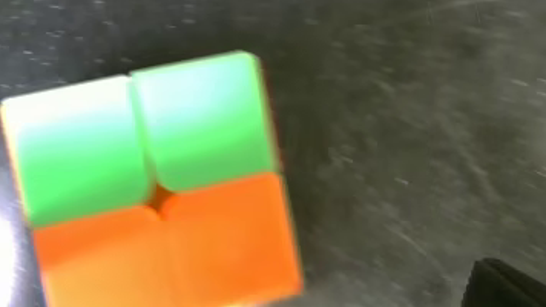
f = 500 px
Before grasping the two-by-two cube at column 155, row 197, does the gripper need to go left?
yep
